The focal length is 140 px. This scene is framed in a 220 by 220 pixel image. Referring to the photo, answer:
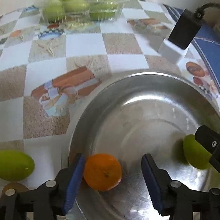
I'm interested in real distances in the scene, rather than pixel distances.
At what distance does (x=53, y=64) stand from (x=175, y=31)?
0.209 meters

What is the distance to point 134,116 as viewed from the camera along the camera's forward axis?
7.45 inches

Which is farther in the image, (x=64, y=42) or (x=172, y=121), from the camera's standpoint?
(x=64, y=42)

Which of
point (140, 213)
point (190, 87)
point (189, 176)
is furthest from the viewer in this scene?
point (190, 87)

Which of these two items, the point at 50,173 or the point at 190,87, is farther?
the point at 190,87

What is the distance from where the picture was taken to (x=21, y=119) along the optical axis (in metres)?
0.167

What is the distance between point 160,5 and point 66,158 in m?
0.484

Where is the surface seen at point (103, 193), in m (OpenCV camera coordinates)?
(-0.008, 0.096, 0.145)

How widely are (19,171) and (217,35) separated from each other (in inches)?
25.12

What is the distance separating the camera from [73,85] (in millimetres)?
196

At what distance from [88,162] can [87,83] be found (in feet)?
0.369

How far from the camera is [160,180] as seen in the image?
0.079m

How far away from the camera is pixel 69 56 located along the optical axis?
21.5cm

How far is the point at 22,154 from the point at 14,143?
0.116 feet

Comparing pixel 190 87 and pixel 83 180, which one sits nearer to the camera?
pixel 83 180

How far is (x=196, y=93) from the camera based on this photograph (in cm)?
18.8

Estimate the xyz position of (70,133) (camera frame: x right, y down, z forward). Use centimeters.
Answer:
(-4.0, 2.3, 13.9)

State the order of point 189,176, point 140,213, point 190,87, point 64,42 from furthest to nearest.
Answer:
1. point 64,42
2. point 190,87
3. point 189,176
4. point 140,213

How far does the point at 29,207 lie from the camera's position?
5.9 cm

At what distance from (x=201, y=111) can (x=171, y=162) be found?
9.4cm

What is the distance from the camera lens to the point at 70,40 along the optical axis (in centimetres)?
23.1

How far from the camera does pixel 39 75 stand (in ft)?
0.641

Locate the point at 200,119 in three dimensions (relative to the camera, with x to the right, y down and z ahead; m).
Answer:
(0.144, 0.013, 0.195)
